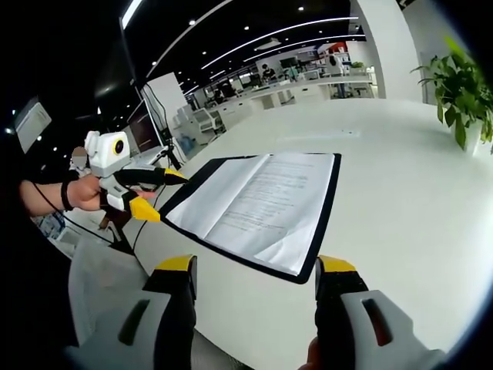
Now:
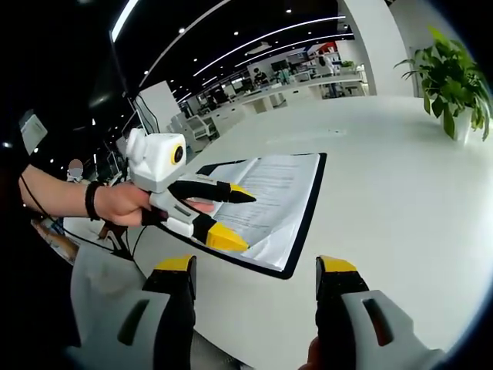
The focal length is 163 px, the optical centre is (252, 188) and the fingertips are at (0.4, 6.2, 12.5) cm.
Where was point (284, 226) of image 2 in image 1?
[300, 229]
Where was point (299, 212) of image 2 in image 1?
[314, 214]
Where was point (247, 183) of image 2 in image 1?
[259, 180]
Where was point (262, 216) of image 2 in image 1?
[276, 217]
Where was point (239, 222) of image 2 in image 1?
[251, 221]
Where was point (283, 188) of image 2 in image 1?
[297, 187]
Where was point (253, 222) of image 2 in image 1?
[267, 222]
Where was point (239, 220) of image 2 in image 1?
[252, 219]
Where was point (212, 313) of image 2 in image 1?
[214, 312]
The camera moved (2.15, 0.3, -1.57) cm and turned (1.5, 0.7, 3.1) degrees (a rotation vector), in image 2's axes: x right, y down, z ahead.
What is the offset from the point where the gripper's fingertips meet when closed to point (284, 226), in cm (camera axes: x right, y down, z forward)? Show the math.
Match in image 1: (300, 229)
Lens distortion: too large to triangulate
Estimated depth ≈ 24.3 cm
Right of the camera ≈ 4.9 cm
Down from the camera ≈ 5.9 cm
From the fingertips = (right, down, depth) - fingertips = (4.9, 5.9, 24.3) - (0.4, 6.2, 12.5) = (4.5, -0.3, 11.8) cm
If I closed now, would that point be between the fingertips? no
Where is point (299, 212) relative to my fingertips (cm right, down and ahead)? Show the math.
Match in image 1: (314, 214)
Lens distortion: too large to triangulate
Estimated depth ≈ 25.8 cm
Right of the camera ≈ 7.6 cm
Down from the camera ≈ 3.9 cm
From the fingertips = (right, down, depth) - fingertips = (7.6, 3.9, 25.8) - (0.4, 6.2, 12.5) = (7.2, -2.3, 13.3) cm
If I closed now, would that point be between the fingertips? no
